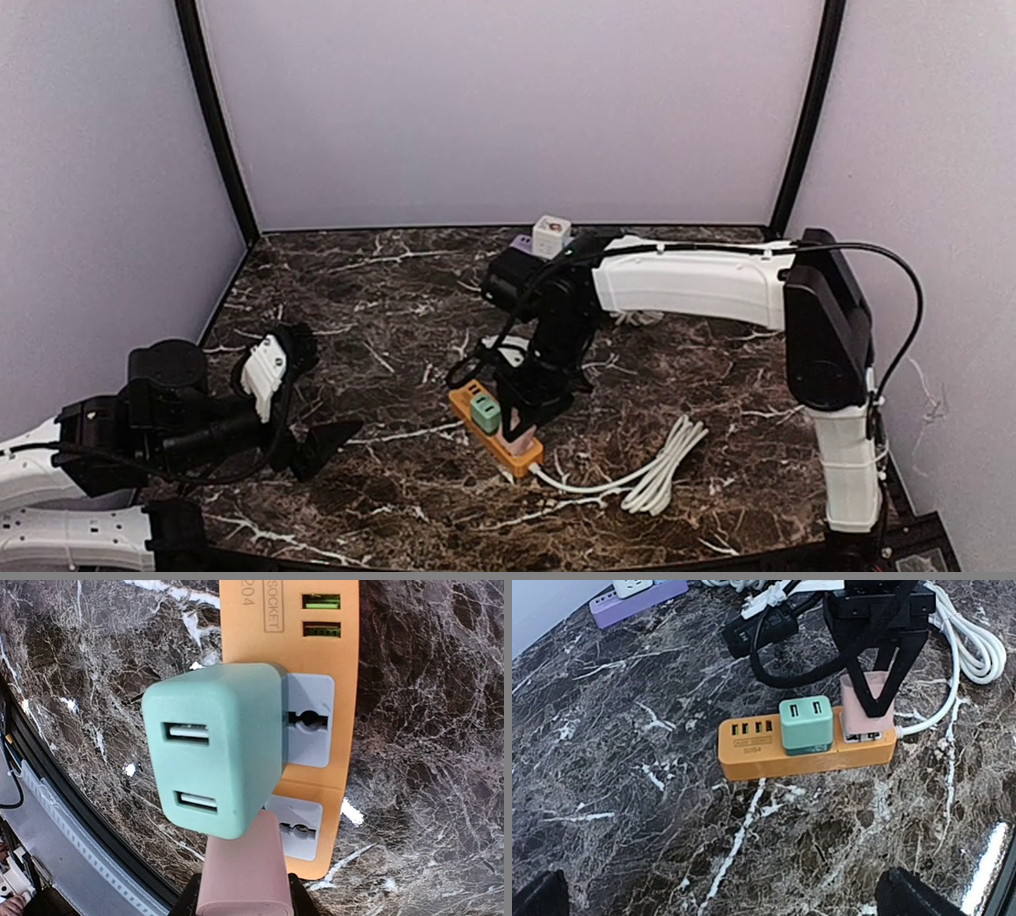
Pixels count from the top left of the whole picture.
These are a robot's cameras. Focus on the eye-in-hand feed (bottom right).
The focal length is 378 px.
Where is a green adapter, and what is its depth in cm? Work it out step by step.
Location: (805, 724)
Endpoints: (782, 728), (833, 722)
Size in pixels = √((833 - 782)² + (728 - 722)²) = 51 px
Actual size ≈ 4.0 cm
Depth = focal length × actual size / size in pixels = 378 × 4.0 / 51 = 29.6 cm
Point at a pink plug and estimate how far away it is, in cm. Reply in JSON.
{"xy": [856, 720], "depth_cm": 28.6}
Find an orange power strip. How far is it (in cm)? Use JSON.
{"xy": [756, 745], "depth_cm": 32.6}
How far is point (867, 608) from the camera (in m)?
0.211
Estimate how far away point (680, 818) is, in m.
0.326
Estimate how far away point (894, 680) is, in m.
0.253
